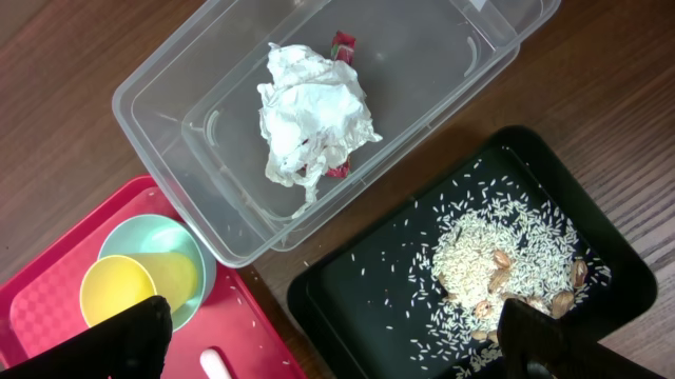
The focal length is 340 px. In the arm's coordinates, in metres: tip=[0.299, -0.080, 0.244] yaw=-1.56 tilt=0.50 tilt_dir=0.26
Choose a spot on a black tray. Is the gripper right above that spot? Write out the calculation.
Black tray: at (341, 312)
Spot straight below the gripper: (369, 236)
Offset right in the image: about -0.028 m
Offset up in the image: about -0.079 m
Image right, in the arm's axes = (cos(yaw), sin(yaw)) = (cos(-1.56), sin(-1.56)) = (0.011, -1.000)
Image up, in the arm's axes = (-sin(yaw), cos(yaw)) = (1.000, 0.011)
Move = offset right * image right + offset up * image up = -0.028 * (0.011, -1.000) + (-0.079) * (1.000, 0.011) = (-0.079, 0.027) m
Goal = tip + move = (0.299, -0.080) + (-0.079, 0.027) = (0.220, -0.053) m
Length of the move = sqrt((-0.079)^2 + 0.027^2) = 0.083 m
Lined up (within 0.02 m)? 0.083 >= 0.02, so no
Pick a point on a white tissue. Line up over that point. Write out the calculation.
White tissue: at (314, 112)
Spot straight below the gripper: (369, 236)
Offset right in the image: about -0.048 m
Offset up in the image: about 0.116 m
Image right, in the arm's axes = (cos(yaw), sin(yaw)) = (cos(-1.56), sin(-1.56)) = (0.011, -1.000)
Image up, in the arm's axes = (-sin(yaw), cos(yaw)) = (1.000, 0.011)
Move = offset right * image right + offset up * image up = -0.048 * (0.011, -1.000) + 0.116 * (1.000, 0.011) = (0.115, 0.049) m
Goal = tip + move = (0.299, -0.080) + (0.115, 0.049) = (0.414, -0.031) m
Length of the move = sqrt(0.115^2 + 0.049^2) = 0.125 m
Lined up to begin with (within 0.02 m)? 0.125 >= 0.02, so no
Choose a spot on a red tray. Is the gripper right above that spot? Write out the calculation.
Red tray: at (228, 327)
Spot straight below the gripper: (369, 236)
Offset right in the image: about -0.150 m
Offset up in the image: about -0.102 m
Image right, in the arm's axes = (cos(yaw), sin(yaw)) = (cos(-1.56), sin(-1.56)) = (0.011, -1.000)
Image up, in the arm's axes = (-sin(yaw), cos(yaw)) = (1.000, 0.011)
Move = offset right * image right + offset up * image up = -0.150 * (0.011, -1.000) + (-0.102) * (1.000, 0.011) = (-0.104, 0.149) m
Goal = tip + move = (0.299, -0.080) + (-0.104, 0.149) = (0.195, 0.069) m
Length of the move = sqrt((-0.104)^2 + 0.149^2) = 0.182 m
Lined up (within 0.02 m)? 0.182 >= 0.02, so no
